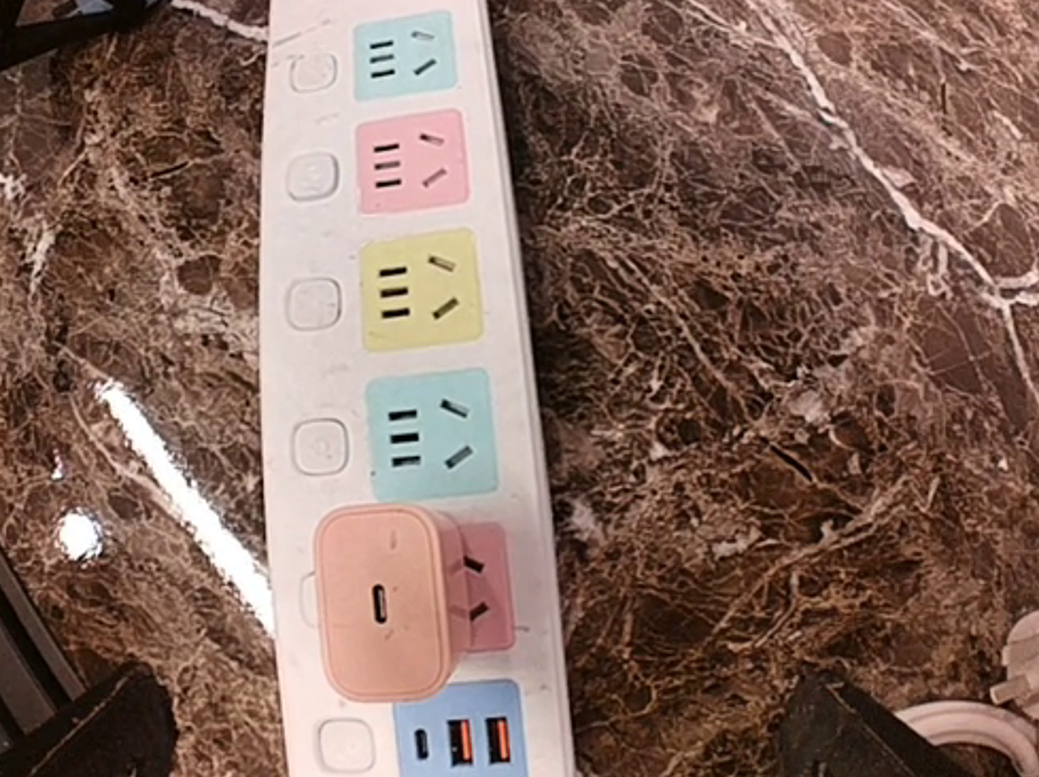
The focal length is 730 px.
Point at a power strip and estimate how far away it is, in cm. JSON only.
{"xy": [400, 408], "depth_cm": 19.7}
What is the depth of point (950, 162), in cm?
23.1
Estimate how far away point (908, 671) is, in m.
0.189
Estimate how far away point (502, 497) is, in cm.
18.8
